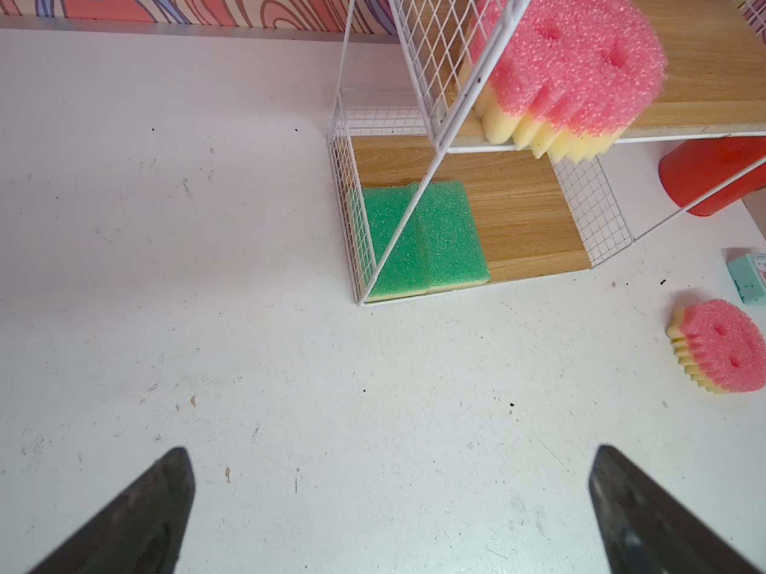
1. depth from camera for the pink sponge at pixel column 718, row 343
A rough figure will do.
about 46 centimeters
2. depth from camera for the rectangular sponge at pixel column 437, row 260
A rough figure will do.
about 42 centimeters
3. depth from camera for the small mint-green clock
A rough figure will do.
about 53 centimeters
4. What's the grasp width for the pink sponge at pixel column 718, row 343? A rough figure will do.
about 10 centimeters
